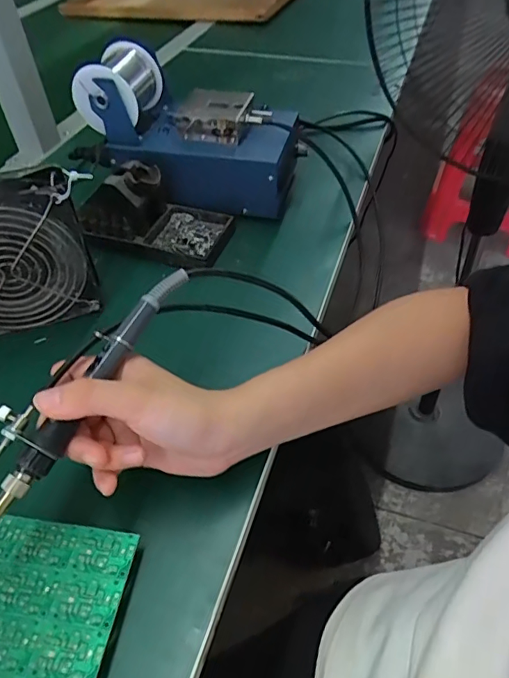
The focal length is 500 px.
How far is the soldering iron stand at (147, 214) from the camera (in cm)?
48.9
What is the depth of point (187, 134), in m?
0.47
